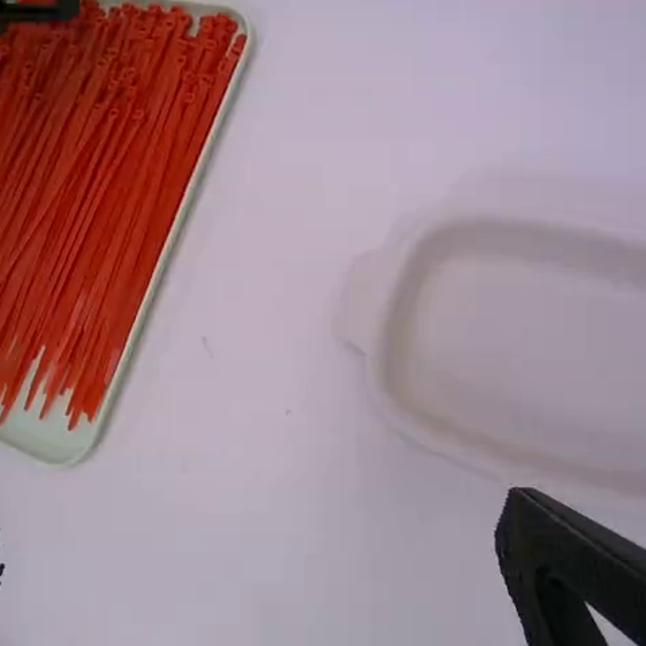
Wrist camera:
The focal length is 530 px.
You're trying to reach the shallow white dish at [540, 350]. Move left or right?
right

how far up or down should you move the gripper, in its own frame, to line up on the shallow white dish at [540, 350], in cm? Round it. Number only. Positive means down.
8

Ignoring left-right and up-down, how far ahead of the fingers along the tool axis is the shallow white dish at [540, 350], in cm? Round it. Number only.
21

